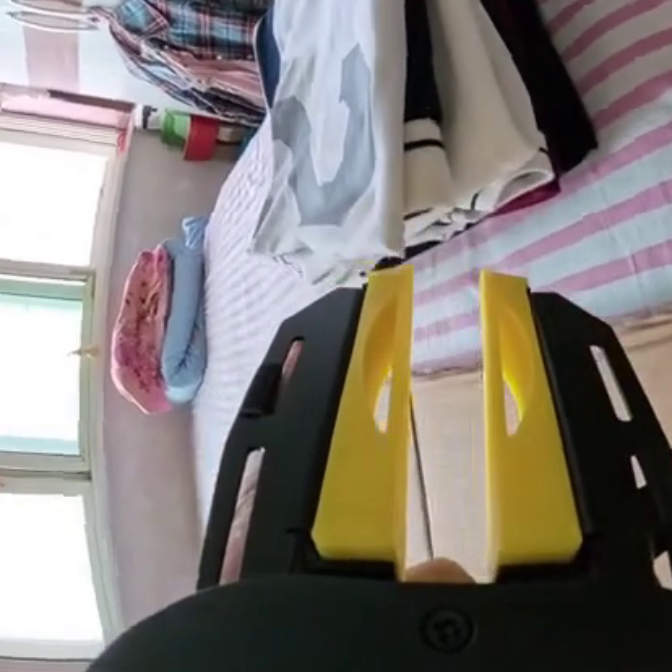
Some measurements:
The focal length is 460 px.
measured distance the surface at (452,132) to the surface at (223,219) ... 54.5 in
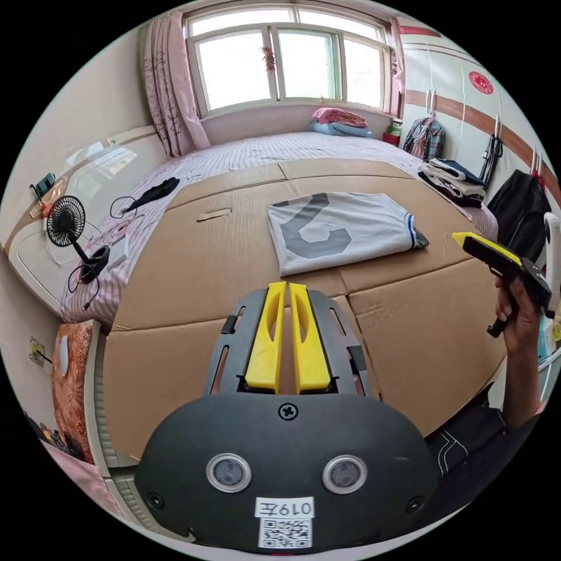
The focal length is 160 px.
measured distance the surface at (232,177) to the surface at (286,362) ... 29.2 in
